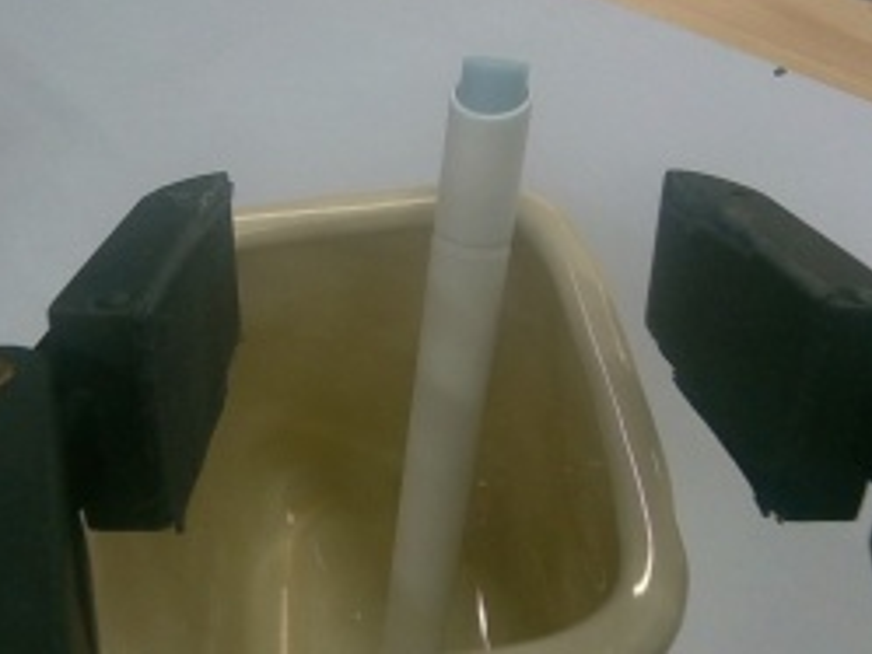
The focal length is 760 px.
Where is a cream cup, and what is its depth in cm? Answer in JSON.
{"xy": [604, 393], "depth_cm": 10.4}
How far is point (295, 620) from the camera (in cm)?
17.8
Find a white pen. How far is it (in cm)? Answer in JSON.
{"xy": [457, 340], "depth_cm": 12.9}
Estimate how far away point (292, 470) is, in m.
0.18
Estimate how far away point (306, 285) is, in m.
0.14
